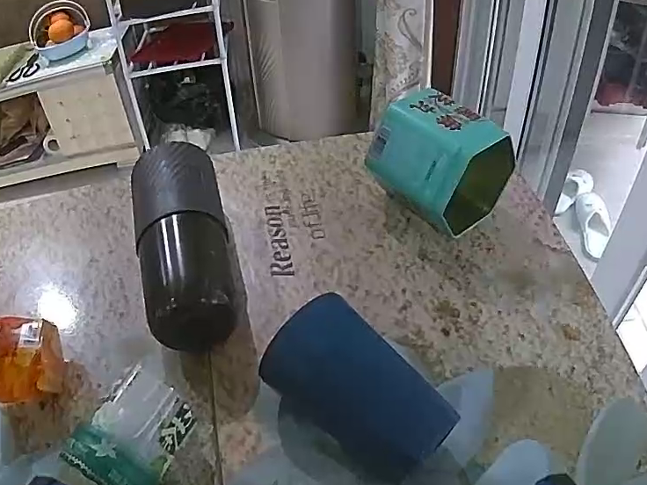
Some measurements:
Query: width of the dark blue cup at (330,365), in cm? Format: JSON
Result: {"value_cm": 6.5}
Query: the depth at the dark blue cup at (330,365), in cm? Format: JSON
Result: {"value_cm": 31.6}
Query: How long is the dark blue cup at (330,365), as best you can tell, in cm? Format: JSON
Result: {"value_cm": 11.5}
